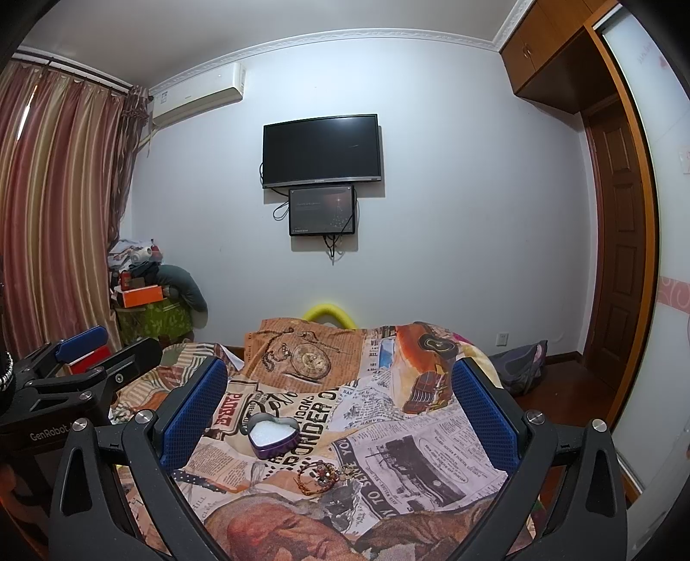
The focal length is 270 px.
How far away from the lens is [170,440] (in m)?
0.063

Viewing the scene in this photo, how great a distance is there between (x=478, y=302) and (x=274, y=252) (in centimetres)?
138.2

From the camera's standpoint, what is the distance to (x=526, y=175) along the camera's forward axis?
1.369 m

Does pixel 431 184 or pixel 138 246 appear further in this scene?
pixel 138 246

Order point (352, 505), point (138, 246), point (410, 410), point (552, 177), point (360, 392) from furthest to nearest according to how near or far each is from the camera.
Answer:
1. point (138, 246)
2. point (552, 177)
3. point (360, 392)
4. point (410, 410)
5. point (352, 505)

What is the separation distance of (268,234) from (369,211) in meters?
0.659

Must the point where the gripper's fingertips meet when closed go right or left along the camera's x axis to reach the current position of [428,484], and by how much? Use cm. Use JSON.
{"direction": "right", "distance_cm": 13.2}

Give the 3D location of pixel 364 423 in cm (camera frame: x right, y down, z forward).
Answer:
(5.4, 26.1, 45.3)

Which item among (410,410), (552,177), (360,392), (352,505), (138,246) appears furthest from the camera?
(138,246)

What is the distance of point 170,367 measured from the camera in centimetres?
102.5

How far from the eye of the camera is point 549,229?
1405mm

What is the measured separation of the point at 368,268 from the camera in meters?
1.626

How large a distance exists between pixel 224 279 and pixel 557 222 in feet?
8.021

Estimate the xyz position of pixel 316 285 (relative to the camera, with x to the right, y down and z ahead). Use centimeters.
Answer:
(-12.6, 0.4, 168.6)

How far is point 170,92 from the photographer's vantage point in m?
1.432

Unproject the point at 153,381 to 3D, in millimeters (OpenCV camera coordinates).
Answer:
(-753, 398, 858)

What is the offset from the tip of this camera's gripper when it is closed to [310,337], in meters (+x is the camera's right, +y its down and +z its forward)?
(-0.089, 0.145, 0.783)

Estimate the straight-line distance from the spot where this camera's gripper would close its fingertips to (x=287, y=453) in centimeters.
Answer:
39.2

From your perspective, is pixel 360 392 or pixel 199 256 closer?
pixel 360 392

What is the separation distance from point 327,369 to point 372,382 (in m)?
0.216

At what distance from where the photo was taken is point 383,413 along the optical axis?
1.558 ft

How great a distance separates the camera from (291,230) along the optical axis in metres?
1.575

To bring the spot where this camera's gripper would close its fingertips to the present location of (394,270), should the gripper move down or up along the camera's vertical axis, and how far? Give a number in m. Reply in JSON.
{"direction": "up", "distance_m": 0.125}

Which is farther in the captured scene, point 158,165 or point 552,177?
point 158,165

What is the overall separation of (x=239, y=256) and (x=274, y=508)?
1.661 metres

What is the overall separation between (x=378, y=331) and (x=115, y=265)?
1899 mm

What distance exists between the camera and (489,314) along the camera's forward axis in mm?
1572
